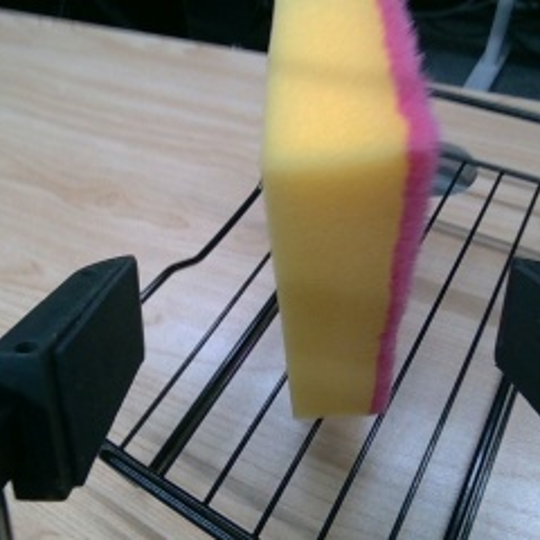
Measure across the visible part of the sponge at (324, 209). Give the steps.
Real span ≈ 2.8 cm
Endpoints: (266, 209), (426, 209)
Apparent span = 426 - 266 = 160 px
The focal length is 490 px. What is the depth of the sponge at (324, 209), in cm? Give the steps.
Distance = focal length * real span / apparent span = 490 * 2.8 / 160 = 8.6 cm
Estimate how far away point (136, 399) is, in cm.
21.1
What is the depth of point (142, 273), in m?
0.255
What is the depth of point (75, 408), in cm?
7.2
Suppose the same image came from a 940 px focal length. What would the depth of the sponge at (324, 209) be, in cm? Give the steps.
Distance = focal length * real span / apparent span = 940 * 2.8 / 160 = 16.4 cm
